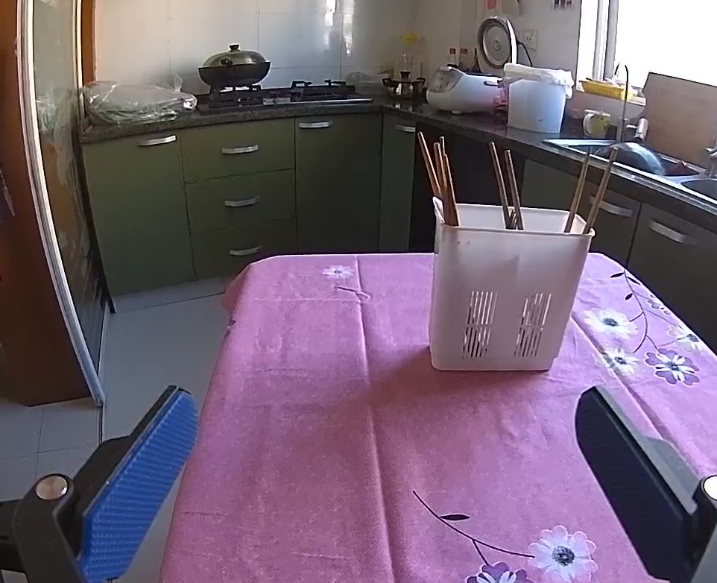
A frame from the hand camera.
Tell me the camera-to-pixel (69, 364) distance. about 1.23 meters
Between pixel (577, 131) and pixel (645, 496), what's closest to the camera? pixel (645, 496)
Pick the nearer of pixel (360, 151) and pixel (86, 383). pixel (86, 383)
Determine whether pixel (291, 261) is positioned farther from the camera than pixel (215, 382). yes
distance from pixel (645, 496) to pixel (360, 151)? about 1.98 meters
